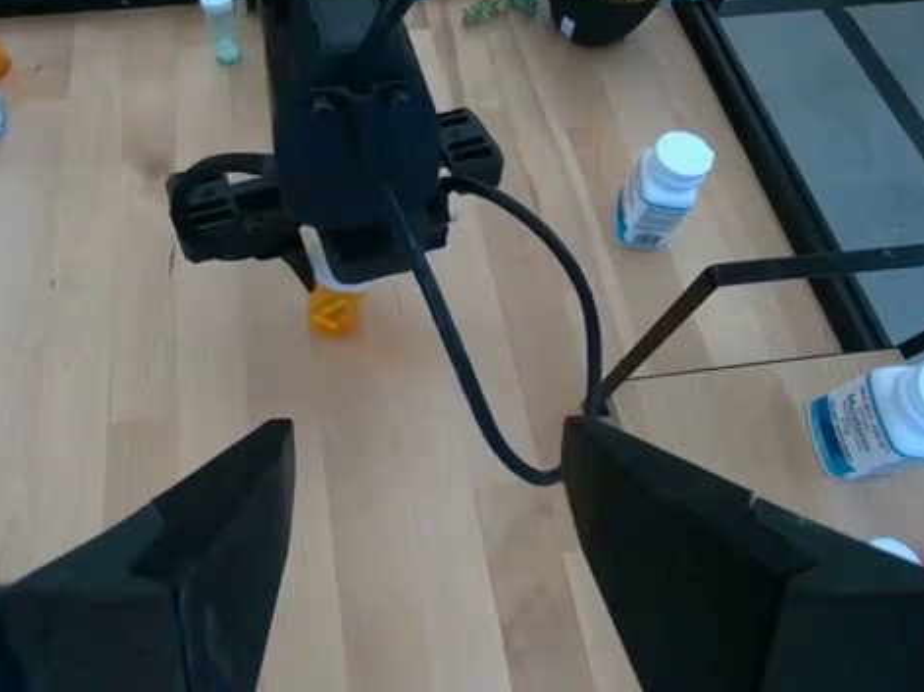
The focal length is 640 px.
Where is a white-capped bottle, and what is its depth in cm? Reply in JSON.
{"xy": [897, 420], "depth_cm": 32.0}
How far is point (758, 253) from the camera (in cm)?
49.2
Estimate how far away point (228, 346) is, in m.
0.451
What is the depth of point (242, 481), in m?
0.078
